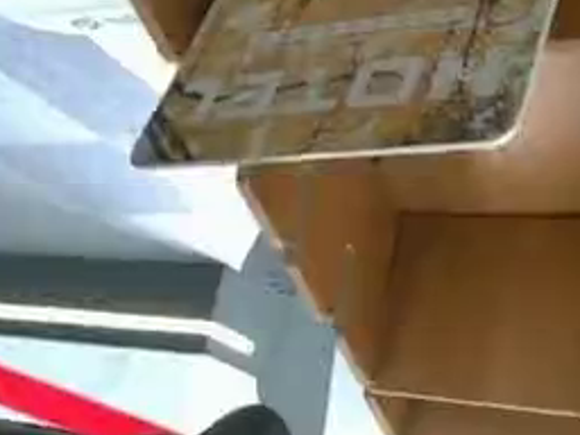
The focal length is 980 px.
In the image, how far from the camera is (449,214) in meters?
0.266

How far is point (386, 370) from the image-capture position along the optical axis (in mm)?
256

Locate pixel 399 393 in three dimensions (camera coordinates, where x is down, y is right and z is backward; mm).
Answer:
(46, 29, -252)

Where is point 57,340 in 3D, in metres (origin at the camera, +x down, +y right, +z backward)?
(0.506, -0.929, -4.080)

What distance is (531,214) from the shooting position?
0.830 ft

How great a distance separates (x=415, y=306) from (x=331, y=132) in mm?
147

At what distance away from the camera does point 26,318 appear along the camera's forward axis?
4.155 metres

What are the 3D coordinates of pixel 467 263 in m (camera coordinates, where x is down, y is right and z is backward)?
(0.012, 0.047, -0.257)

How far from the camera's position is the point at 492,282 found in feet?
0.822

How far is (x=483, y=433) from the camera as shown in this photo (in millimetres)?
259

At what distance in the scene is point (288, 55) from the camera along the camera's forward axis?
0.133m

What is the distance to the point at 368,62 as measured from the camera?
124mm

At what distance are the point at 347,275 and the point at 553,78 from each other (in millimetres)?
72

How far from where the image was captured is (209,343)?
148.07 inches
